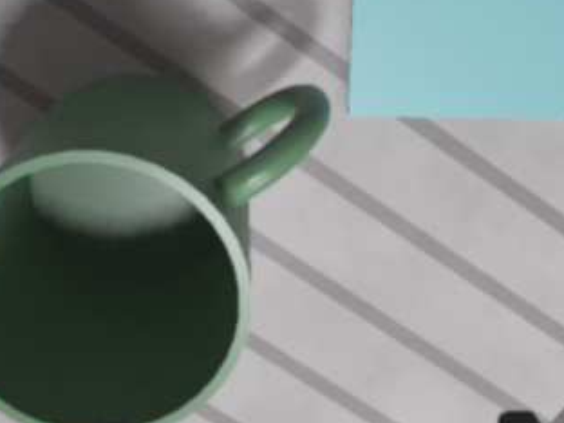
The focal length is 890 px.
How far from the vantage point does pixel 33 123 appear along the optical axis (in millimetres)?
315

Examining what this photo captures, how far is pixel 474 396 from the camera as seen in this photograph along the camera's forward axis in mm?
360

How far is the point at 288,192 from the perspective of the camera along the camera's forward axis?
1.075 feet

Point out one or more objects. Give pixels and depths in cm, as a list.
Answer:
- mug (114, 255): 32.9 cm

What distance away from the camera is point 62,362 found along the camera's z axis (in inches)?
10.61

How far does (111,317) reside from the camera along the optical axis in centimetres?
30.4

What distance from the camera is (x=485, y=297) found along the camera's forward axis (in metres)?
0.34

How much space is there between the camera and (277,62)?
31.1cm
